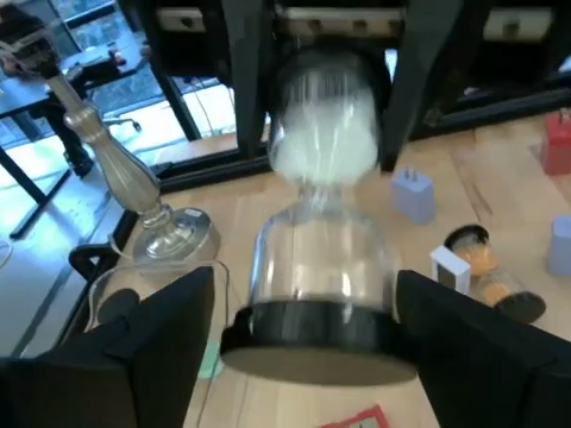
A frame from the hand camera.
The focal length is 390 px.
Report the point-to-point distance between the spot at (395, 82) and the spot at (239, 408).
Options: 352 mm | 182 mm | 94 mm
352 mm
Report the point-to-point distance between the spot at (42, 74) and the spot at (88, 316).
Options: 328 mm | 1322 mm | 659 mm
328 mm
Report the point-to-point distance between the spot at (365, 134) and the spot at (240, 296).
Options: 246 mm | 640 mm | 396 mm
396 mm
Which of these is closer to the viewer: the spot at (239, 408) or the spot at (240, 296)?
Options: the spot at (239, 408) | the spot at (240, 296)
the spot at (239, 408)
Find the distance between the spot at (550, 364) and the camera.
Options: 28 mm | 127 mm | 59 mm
59 mm
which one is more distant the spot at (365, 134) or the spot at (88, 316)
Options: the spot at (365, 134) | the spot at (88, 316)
the spot at (88, 316)
